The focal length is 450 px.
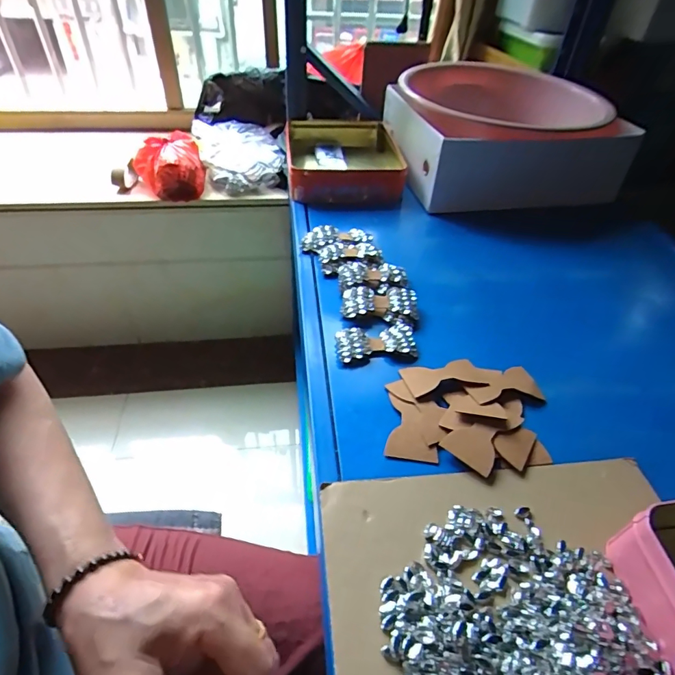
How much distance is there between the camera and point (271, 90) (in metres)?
1.238

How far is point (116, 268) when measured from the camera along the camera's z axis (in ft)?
4.237

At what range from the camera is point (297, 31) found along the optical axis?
2.794 ft

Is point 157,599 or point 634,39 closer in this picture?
point 157,599

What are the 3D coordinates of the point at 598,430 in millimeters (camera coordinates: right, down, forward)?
(269, 96, 460)

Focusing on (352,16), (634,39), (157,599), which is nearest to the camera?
(157,599)

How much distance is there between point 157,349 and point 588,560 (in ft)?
4.327

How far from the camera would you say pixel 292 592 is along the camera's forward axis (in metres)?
0.384

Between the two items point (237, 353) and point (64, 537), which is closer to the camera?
point (64, 537)

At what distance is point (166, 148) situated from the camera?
3.594 ft

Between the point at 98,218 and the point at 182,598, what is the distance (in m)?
1.251

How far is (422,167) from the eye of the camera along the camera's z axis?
770 millimetres

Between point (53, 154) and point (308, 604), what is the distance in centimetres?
161.9

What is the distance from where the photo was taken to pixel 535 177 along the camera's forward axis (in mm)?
759

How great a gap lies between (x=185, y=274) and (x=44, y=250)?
388mm

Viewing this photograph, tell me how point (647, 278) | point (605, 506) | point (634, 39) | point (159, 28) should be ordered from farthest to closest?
point (159, 28) > point (634, 39) > point (647, 278) > point (605, 506)

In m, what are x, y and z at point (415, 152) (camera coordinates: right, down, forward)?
(0.135, -0.321, 0.775)

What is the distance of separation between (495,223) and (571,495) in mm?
561

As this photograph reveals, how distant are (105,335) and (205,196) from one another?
0.585 metres

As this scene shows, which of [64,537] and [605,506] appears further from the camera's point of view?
[605,506]

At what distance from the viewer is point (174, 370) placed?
53.43 inches

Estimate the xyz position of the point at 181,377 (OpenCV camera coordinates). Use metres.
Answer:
(-0.469, 0.120, 1.339)

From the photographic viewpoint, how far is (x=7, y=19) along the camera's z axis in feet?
4.599
